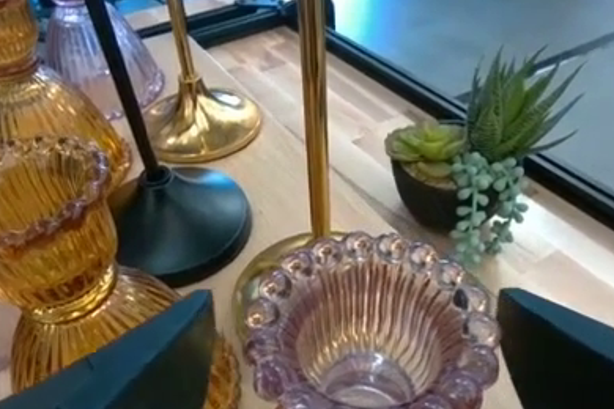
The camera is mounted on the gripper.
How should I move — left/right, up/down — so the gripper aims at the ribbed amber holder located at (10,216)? The horizontal and vertical correction to target the ribbed amber holder located at (10,216) is 0.079 metres to the left and 0.019 metres up.
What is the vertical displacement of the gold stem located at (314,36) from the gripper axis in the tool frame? The gripper's vertical error to the gold stem located at (314,36), expressed in its own frame, is 0.056 metres up.
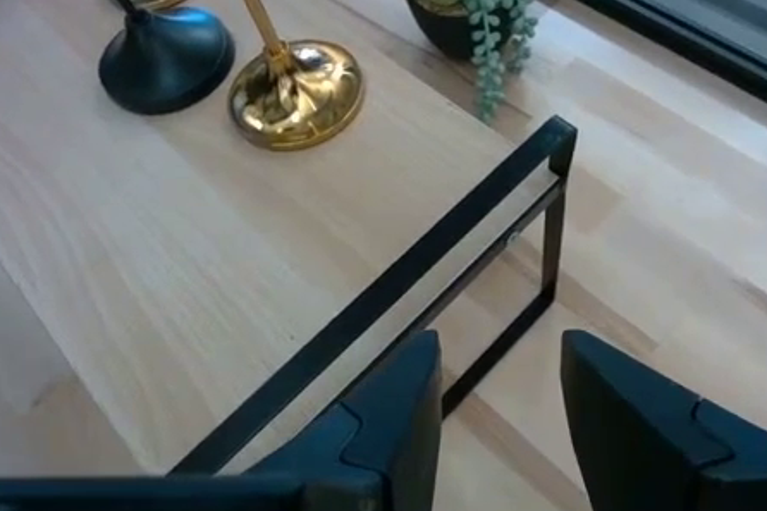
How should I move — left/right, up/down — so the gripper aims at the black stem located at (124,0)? The horizontal and vertical correction to target the black stem located at (124,0) is 0.171 metres to the left and 0.080 metres up.
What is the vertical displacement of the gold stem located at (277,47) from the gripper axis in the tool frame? The gripper's vertical error to the gold stem located at (277,47), expressed in its own frame, is 0.059 metres up.
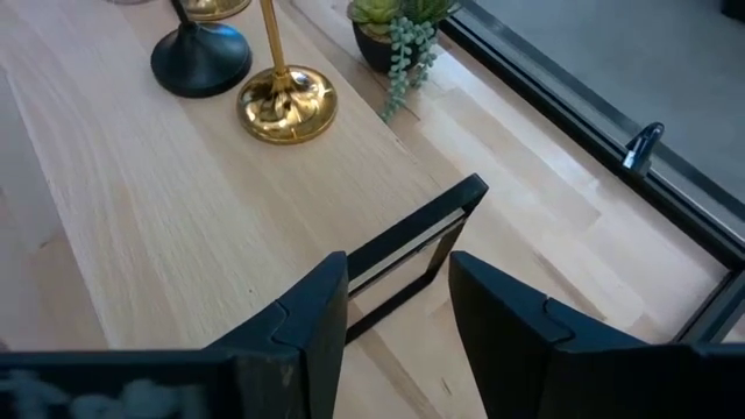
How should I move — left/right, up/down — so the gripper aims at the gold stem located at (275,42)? The horizontal and vertical correction to target the gold stem located at (275,42) is 0.064 metres to the left and 0.068 metres up.
